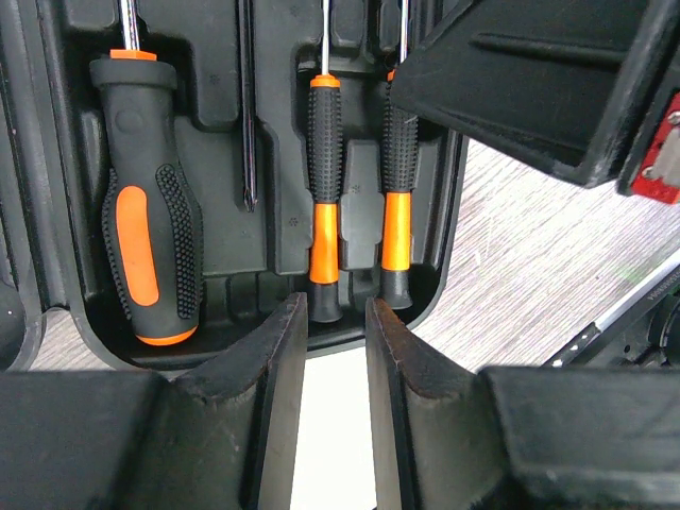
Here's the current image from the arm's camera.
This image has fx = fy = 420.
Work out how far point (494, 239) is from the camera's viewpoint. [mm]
227 mm
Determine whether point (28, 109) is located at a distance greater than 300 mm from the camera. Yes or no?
no
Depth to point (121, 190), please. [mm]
132 mm
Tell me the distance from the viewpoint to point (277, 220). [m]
0.16 m
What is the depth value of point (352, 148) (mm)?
160 mm
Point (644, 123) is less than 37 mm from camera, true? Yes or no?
no
